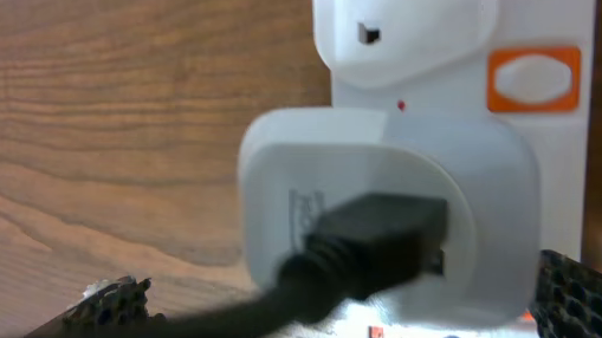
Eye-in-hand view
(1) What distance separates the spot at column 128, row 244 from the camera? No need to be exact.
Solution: 0.20 metres
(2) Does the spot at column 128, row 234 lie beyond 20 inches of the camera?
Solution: No
